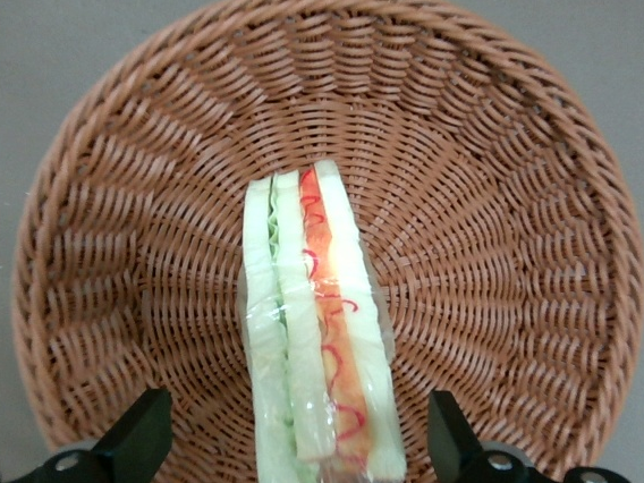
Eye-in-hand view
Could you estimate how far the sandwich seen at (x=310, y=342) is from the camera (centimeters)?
about 15.7 centimeters
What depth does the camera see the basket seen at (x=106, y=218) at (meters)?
about 0.220 meters
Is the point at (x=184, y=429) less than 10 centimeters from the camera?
no
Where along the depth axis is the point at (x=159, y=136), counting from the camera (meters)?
about 0.224 meters
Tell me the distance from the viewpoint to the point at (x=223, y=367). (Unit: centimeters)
about 24.2 centimeters
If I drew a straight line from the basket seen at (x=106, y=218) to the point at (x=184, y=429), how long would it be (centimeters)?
about 11.9 centimeters
